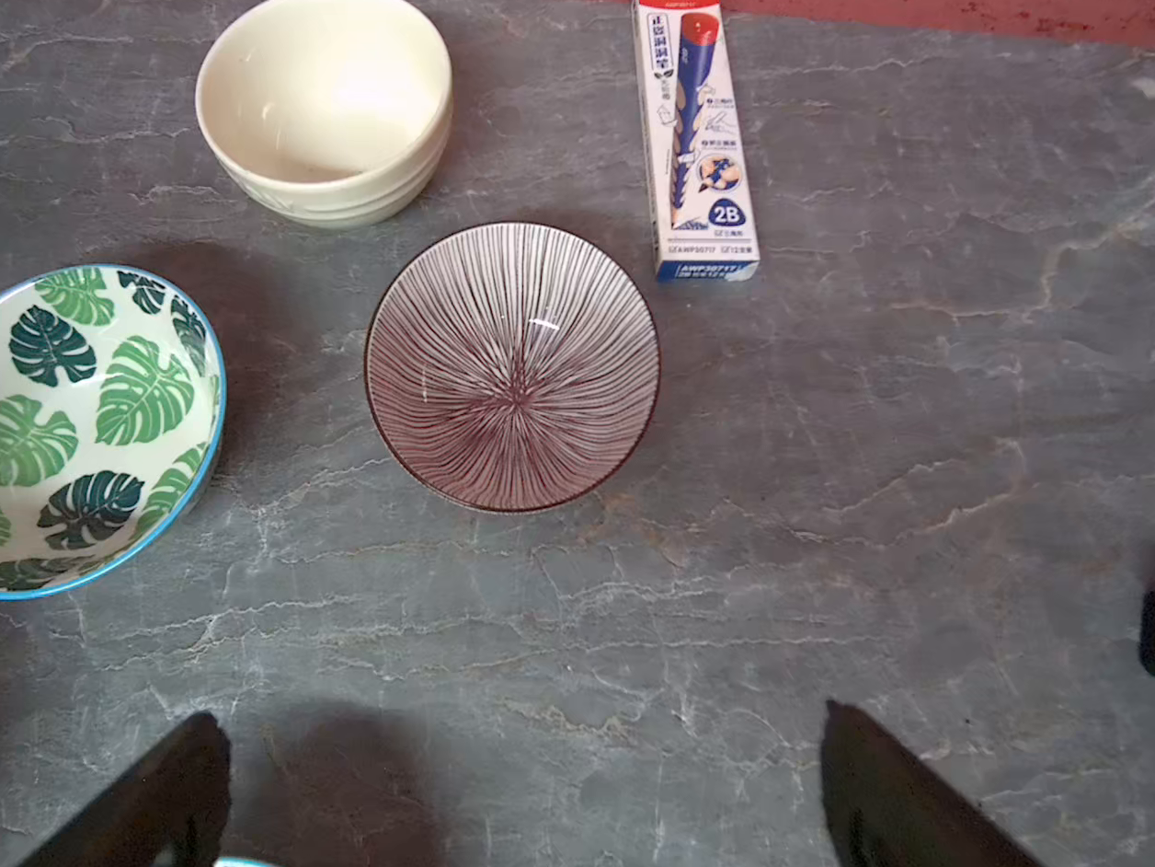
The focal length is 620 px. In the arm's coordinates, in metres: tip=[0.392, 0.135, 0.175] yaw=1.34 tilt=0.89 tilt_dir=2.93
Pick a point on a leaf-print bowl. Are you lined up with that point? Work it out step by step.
Leaf-print bowl: at (55, 432)
Spot straight below the gripper: (527, 718)
Offset right in the image ≈ -0.207 m
Offset up in the image ≈ 0.104 m
Image right, in the arm's axes = (cos(yaw), sin(yaw)) = (cos(1.34), sin(1.34)) = (0.229, 0.973)
Image up, in the arm's axes = (-sin(yaw), cos(yaw)) = (-0.973, 0.229)
Move = offset right · image right + offset up · image up = -0.207 · (0.229, 0.973) + 0.104 · (-0.973, 0.229) = (-0.149, -0.178) m
New position = tip + move = (0.392, 0.135) + (-0.149, -0.178) = (0.243, -0.043) m
Distance to move = √((-0.149)² + (-0.178)²) = 0.232 m
Lined up (within 0.02 m)? 0.232 ≥ 0.02, so no
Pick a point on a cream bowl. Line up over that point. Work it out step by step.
Cream bowl: at (325, 75)
Spot straight below the gripper: (527, 718)
Offset right in the image ≈ -0.103 m
Offset up in the image ≈ 0.279 m
Image right, in the arm's axes = (cos(yaw), sin(yaw)) = (cos(1.34), sin(1.34)) = (0.229, 0.973)
Image up, in the arm's axes = (-sin(yaw), cos(yaw)) = (-0.973, 0.229)
Move = offset right · image right + offset up · image up = -0.103 · (0.229, 0.973) + 0.279 · (-0.973, 0.229) = (-0.295, -0.036) m
New position = tip + move = (0.392, 0.135) + (-0.295, -0.036) = (0.097, 0.099) m
Distance to move = √((-0.295)² + (-0.036)²) = 0.297 m
Already lined up (within 0.02 m)? 0.297 ≥ 0.02, so no
